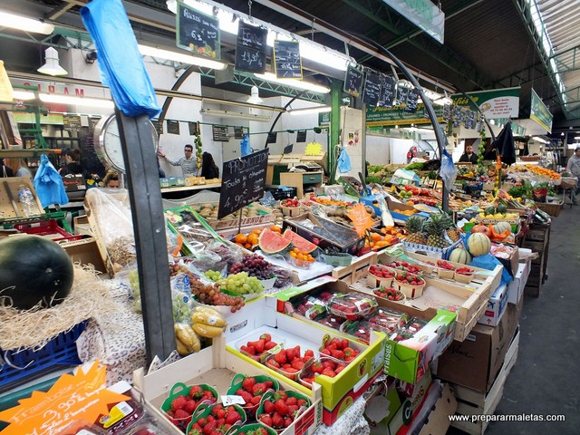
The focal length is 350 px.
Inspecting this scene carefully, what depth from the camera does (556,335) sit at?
4.09 meters

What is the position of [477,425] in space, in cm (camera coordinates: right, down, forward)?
(142, 158, 265)

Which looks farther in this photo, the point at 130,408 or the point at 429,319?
the point at 429,319

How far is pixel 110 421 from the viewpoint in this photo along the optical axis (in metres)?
1.18

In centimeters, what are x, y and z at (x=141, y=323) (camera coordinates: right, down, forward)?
(-75, 53, 177)

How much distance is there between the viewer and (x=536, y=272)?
5.20 metres

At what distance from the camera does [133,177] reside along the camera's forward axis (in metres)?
1.29

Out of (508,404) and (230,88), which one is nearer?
(508,404)

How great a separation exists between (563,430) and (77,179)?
784 cm

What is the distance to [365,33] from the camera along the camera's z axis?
8.09m

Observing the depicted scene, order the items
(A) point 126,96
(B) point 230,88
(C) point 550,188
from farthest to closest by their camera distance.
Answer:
(B) point 230,88, (C) point 550,188, (A) point 126,96

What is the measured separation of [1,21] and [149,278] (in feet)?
13.6

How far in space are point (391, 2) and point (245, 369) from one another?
4.56m

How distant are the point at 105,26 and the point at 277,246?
2.14 metres

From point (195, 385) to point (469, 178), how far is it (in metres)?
9.74

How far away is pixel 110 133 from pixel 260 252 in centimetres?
156

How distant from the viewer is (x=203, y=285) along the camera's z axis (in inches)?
80.7

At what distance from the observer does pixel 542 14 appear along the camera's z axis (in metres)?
9.18

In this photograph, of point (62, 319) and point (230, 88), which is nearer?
point (62, 319)

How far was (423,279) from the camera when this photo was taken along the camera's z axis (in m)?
2.91

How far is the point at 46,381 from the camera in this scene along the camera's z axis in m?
1.42

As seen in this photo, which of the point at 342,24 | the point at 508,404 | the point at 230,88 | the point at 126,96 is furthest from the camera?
the point at 230,88

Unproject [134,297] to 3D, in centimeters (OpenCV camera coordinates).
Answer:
(-85, 44, 192)
